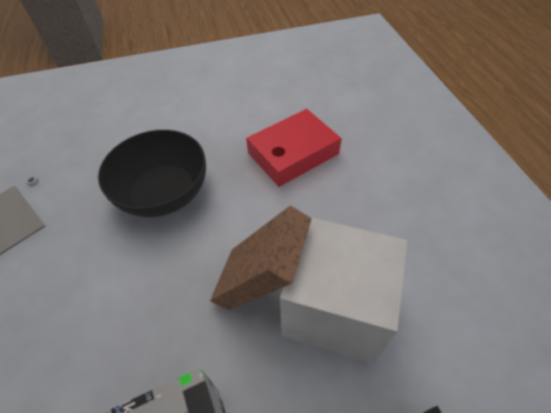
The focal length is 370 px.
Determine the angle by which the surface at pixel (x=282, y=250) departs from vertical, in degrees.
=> 58°
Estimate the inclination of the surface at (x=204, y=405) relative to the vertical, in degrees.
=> 90°
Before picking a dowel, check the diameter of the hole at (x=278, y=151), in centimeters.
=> 1.9 centimetres
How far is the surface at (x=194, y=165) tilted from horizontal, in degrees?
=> 50°
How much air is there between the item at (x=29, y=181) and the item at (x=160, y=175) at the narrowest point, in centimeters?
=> 11.9 centimetres
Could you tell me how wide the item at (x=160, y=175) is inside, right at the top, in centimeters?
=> 12.6 centimetres
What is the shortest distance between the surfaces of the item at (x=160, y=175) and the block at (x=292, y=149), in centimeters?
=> 6.6 centimetres
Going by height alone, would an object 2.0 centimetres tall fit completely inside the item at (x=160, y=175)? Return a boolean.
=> true
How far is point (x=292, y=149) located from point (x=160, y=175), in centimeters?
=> 18.3 centimetres
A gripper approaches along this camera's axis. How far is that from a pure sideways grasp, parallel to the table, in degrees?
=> 54°
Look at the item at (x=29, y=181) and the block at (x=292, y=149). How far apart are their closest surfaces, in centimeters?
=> 29.2 centimetres
